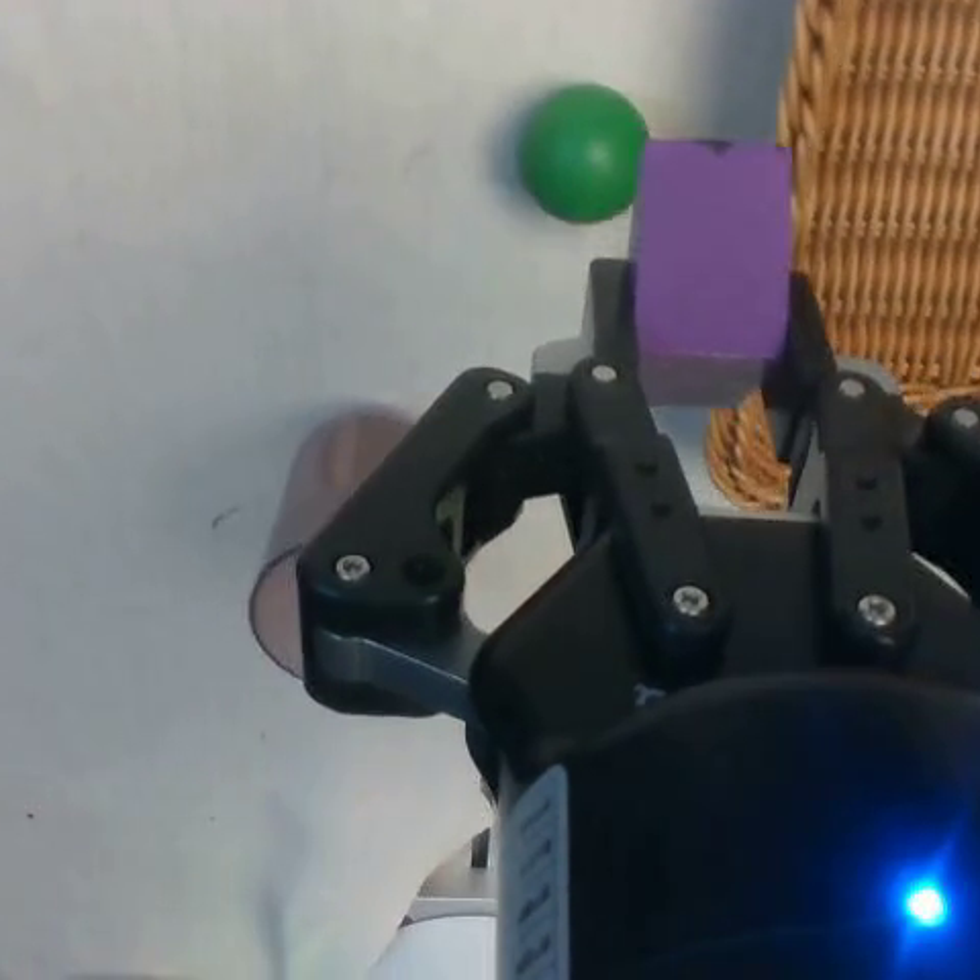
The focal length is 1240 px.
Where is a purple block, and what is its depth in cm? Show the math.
Location: (711, 233)
Edge pixels: (635, 272), (789, 272)
Span in pixels = 789 − 635 = 154 px
Physical span ≈ 2.6 cm
Distance = focal length × physical span ÷ span in pixels = 1240 × 2.6 ÷ 154 = 20.9 cm
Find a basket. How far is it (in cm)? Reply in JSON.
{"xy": [978, 141], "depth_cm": 41.5}
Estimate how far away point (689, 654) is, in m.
0.136
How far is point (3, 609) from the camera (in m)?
0.544
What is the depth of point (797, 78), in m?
0.352
